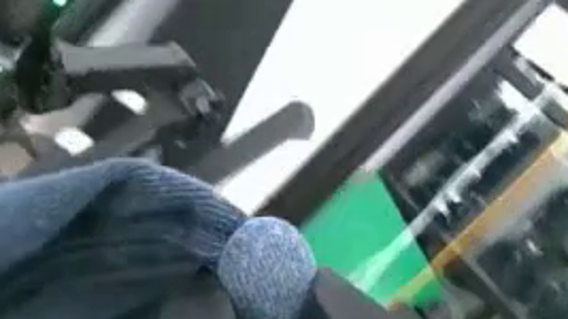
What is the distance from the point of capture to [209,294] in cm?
9.2

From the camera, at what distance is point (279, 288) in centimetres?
9.9

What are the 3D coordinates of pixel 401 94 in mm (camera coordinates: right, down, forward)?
(99, -56, 615)

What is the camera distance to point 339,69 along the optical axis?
3.185 metres

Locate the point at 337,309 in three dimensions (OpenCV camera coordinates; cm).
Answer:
(0.6, 1.9, 8.8)

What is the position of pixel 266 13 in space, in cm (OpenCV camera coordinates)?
(-8.4, -63.6, 304.8)

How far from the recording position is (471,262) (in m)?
3.989

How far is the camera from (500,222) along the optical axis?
3.955 meters

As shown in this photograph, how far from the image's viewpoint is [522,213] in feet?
12.844

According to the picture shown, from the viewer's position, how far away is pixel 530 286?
12.533 feet

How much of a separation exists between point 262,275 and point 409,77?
53.3 cm

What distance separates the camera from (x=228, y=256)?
10.3cm

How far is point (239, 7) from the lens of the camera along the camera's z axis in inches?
118.75
